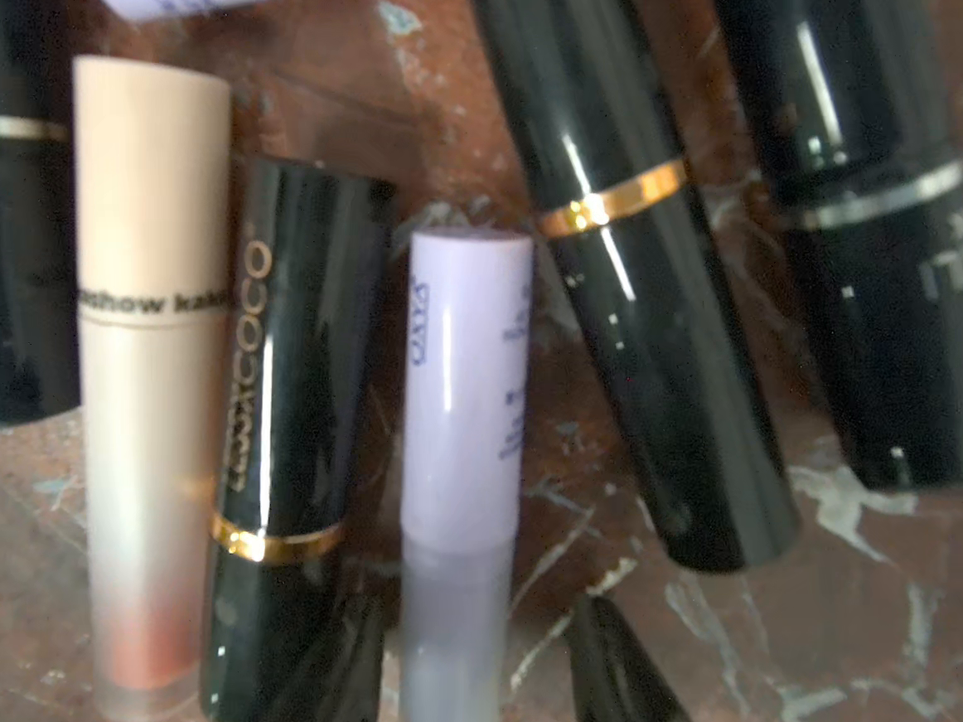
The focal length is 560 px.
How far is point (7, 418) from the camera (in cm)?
7.8
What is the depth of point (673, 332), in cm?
6.8
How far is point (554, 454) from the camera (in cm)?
9.2
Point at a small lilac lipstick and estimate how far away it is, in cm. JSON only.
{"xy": [463, 384], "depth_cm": 7.4}
